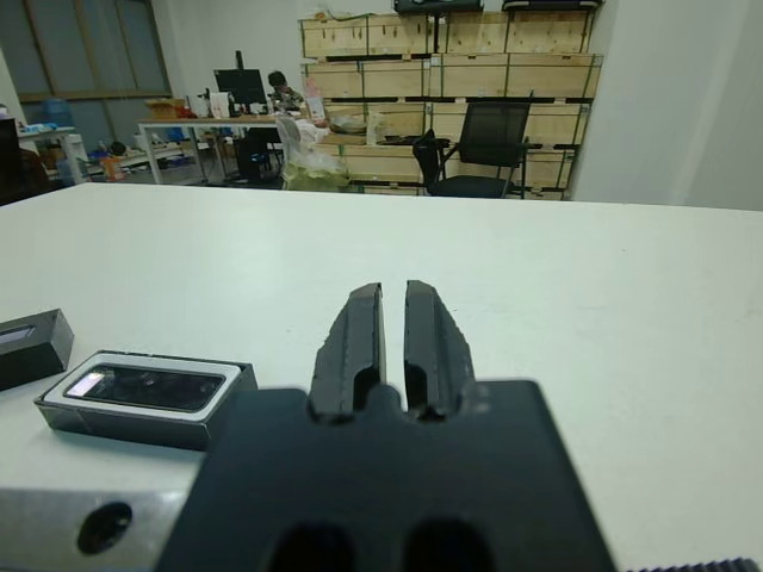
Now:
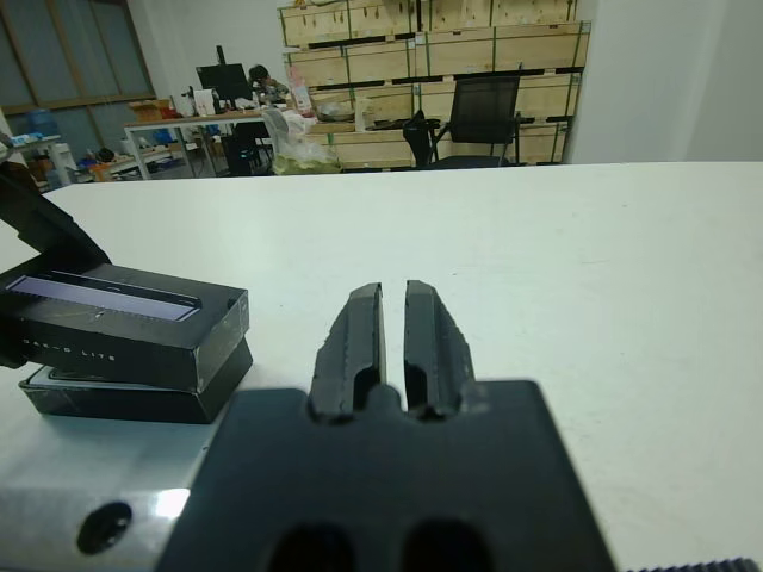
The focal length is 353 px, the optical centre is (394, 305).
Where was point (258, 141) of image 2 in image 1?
[269, 145]
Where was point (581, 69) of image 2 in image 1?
[590, 100]
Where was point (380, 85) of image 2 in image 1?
[394, 101]
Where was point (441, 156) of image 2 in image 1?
[449, 175]
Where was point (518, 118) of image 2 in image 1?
[526, 143]
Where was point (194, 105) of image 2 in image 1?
[210, 107]
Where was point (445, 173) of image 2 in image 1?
[450, 200]
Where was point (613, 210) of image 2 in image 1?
[611, 254]
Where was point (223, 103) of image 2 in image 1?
[238, 106]
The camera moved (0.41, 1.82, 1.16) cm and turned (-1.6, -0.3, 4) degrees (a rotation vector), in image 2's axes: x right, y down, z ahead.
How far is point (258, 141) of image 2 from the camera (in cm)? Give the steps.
Same point in image 1: (269, 145)
Lens distortion: small
Corrected for the turn = (269, 145) rotated by (1.6, 0.3, -4) degrees = (258, 142)
Disparity in y = 142 - 141 = 1 px, too small to triangulate
Depth ≈ 357.7 cm
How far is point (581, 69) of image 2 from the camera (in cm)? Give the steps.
Same point in image 1: (590, 100)
Lens distortion: small
Corrected for the turn = (590, 100) rotated by (1.6, 0.3, -4) degrees = (580, 72)
Disparity in y = 72 - 69 = 3 px, too small to triangulate
Depth ≈ 221.5 cm
